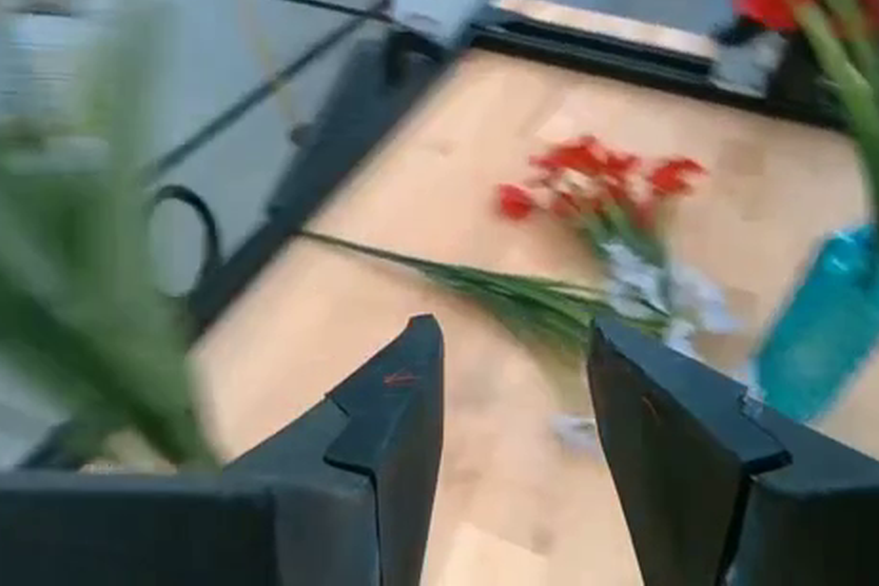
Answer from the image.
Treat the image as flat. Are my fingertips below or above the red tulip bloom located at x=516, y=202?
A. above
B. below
B
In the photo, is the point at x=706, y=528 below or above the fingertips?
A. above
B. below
B
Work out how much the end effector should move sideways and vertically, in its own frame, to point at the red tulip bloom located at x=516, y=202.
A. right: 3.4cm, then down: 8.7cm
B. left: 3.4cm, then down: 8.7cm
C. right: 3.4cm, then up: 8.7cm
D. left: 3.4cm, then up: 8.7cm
A
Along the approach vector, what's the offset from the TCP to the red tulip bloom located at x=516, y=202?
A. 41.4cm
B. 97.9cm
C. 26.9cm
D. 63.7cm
A
